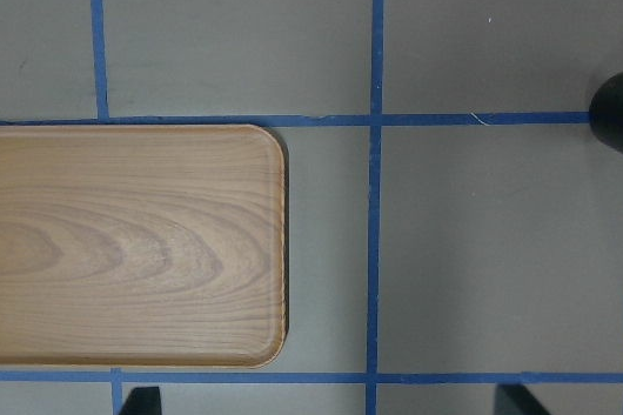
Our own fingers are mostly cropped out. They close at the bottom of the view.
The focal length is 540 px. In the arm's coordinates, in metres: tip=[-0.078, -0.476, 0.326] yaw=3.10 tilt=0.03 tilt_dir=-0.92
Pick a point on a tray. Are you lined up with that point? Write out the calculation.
Tray: at (107, 245)
Spot straight below the gripper: (306, 233)
Error right in the image ≈ -0.184 m
Error up in the image ≈ -0.007 m
Image right, in the arm's axes = (cos(yaw), sin(yaw)) = (cos(3.10), sin(3.10)) = (-0.999, 0.042)
Image up, in the arm's axes = (-sin(yaw), cos(yaw)) = (-0.042, -0.999)
Move = error right · image right + error up · image up = -0.184 · (-0.999, 0.042) + (-0.007) · (-0.042, -0.999) = (0.184, -0.001) m
Goal = tip + move = (-0.078, -0.476) + (0.184, -0.001) = (0.106, -0.477) m
Distance to move = √(0.184² + (-0.001)²) = 0.184 m
Lined up (within 0.02 m)? 0.184 ≥ 0.02, so no
